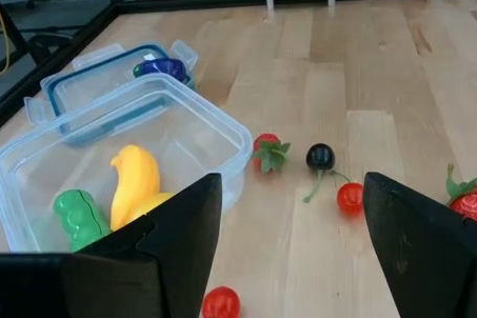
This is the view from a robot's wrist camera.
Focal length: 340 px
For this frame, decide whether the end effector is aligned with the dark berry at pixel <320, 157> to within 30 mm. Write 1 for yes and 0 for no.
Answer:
0
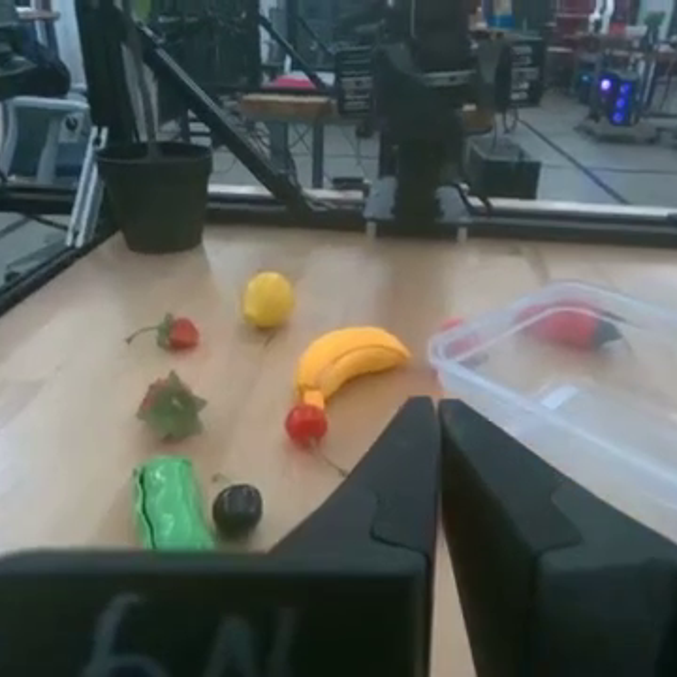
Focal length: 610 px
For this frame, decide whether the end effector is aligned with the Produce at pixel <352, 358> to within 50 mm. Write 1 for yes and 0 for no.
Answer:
0
